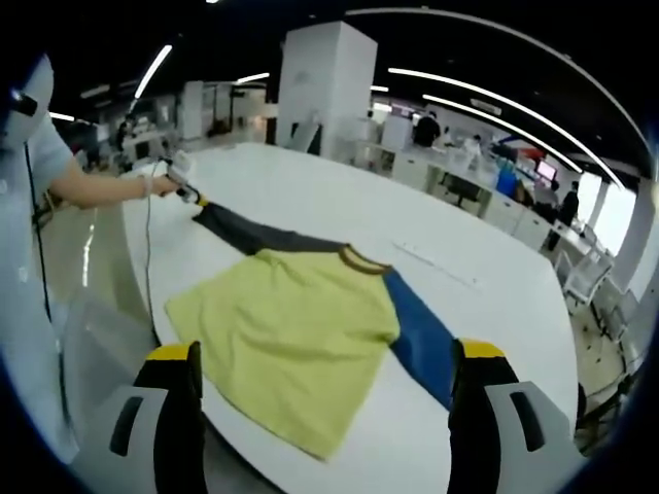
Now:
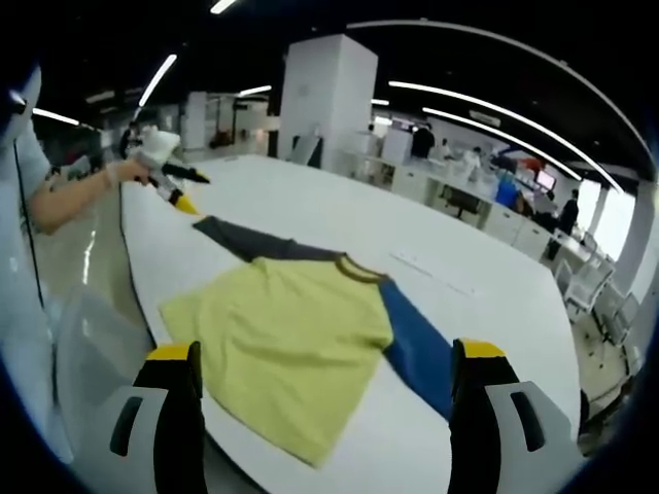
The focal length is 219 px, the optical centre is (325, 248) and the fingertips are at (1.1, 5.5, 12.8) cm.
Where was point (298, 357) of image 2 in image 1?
[304, 352]
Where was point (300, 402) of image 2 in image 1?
[307, 397]
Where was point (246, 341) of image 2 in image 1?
[252, 336]
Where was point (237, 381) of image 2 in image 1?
[244, 376]
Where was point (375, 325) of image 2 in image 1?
[381, 318]
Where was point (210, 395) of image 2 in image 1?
[217, 391]
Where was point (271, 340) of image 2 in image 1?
[277, 334]
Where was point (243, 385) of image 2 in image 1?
[250, 380]
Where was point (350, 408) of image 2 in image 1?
[357, 403]
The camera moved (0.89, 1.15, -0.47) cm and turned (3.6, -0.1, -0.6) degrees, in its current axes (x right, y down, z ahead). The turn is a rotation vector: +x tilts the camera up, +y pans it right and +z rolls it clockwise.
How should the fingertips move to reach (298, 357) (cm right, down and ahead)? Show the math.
In image 1: (304, 352)
Lens distortion: too large to triangulate
Estimated depth: about 29.2 cm
Right of the camera: about -4.0 cm
Down from the camera: about 16.2 cm
Offset = (right, down, depth) - fingertips = (-4.0, 16.2, 29.2) - (1.1, 5.5, 12.8) = (-5.1, 10.7, 16.4) cm
Would the fingertips close on that exact spot? no
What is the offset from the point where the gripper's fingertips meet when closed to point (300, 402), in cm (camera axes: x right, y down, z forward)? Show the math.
In image 1: (307, 397)
Lens distortion: too large to triangulate
Estimated depth: about 23.7 cm
Right of the camera: about -3.4 cm
Down from the camera: about 20.7 cm
Offset = (right, down, depth) - fingertips = (-3.4, 20.7, 23.7) - (1.1, 5.5, 12.8) = (-4.5, 15.2, 10.9) cm
Would the fingertips close on that exact spot? no
